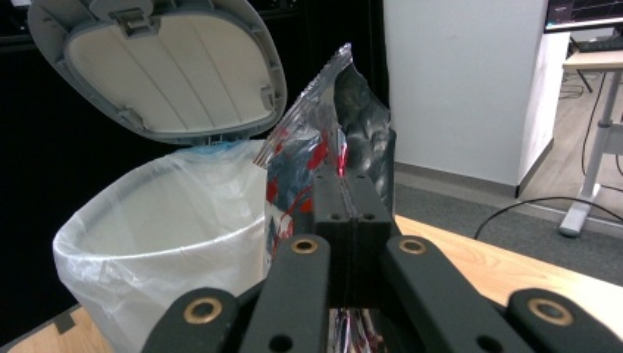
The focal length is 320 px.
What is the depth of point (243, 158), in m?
0.372
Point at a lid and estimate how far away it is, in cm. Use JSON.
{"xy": [172, 62], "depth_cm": 28.7}
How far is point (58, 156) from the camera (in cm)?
105.8
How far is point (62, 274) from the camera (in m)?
0.210
